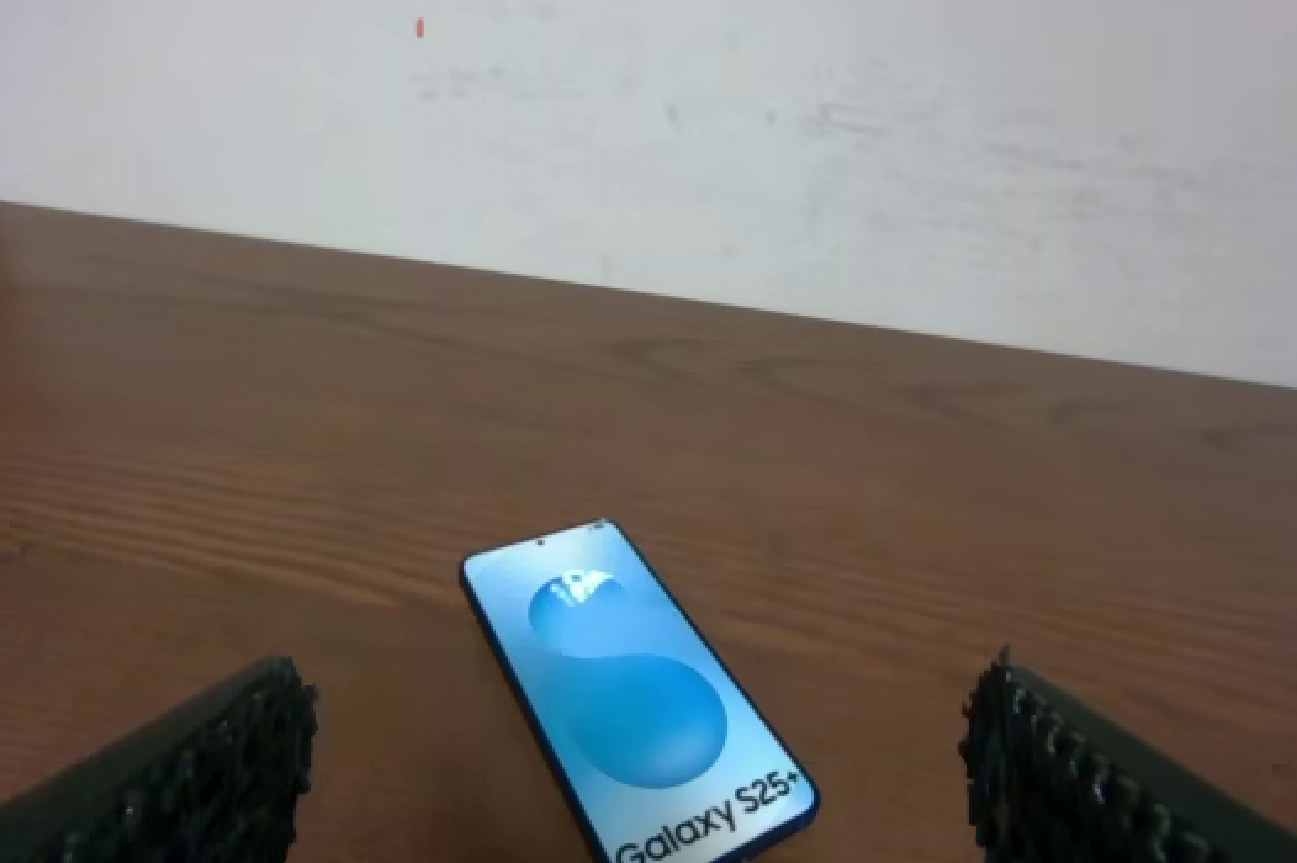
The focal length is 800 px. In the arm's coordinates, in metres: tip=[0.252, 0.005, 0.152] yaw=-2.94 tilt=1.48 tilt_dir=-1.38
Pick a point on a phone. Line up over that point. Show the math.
Phone: pixel (686, 787)
Spot straight below the gripper: below the picture
Error right in the picture: about 0.032 m
Error up in the picture: about 0.093 m
Picture right, in the arm's axes = (cos(yaw), sin(yaw)) = (cos(-2.94), sin(-2.94)) = (-0.980, -0.200)
Picture up, in the arm's axes = (-sin(yaw), cos(yaw)) = (0.200, -0.980)
Move = error right * picture right + error up * picture up = 0.032 * (-0.980, -0.200) + 0.093 * (0.200, -0.980) = (-0.013, -0.098) m
New position = tip + move = (0.252, 0.005) + (-0.013, -0.098) = (0.239, -0.093) m
Length of the move = sqrt((-0.013)^2 + (-0.098)^2) = 0.099 m
Lined up before moving (within 0.02 m)? 0.099 >= 0.02, so no
